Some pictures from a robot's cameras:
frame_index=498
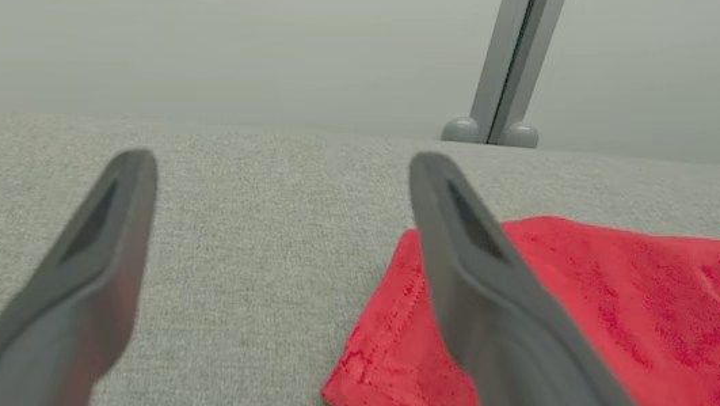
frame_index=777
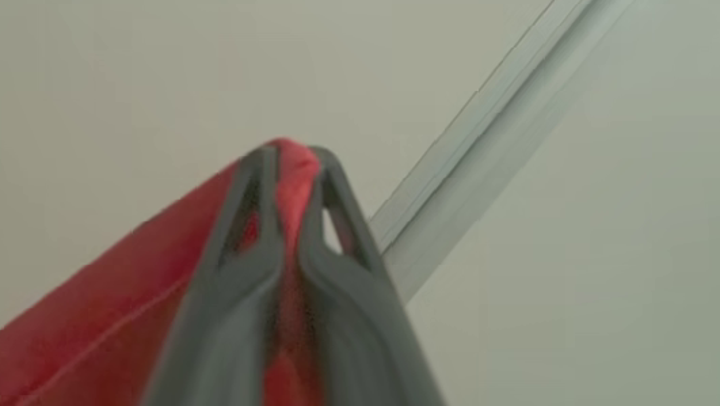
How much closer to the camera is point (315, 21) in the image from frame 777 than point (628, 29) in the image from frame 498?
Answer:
325 mm
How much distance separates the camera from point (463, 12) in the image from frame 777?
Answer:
434 mm
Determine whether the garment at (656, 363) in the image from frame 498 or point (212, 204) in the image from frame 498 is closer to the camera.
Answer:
the garment at (656, 363) in the image from frame 498
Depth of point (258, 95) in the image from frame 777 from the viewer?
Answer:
383 mm
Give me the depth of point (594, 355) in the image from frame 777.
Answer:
563 mm
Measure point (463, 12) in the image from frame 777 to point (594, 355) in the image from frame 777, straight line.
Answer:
300 mm
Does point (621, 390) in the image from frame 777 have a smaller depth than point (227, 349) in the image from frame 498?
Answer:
no
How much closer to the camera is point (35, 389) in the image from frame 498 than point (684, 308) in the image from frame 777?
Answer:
524 mm
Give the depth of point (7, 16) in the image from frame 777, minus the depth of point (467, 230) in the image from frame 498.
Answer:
222 mm
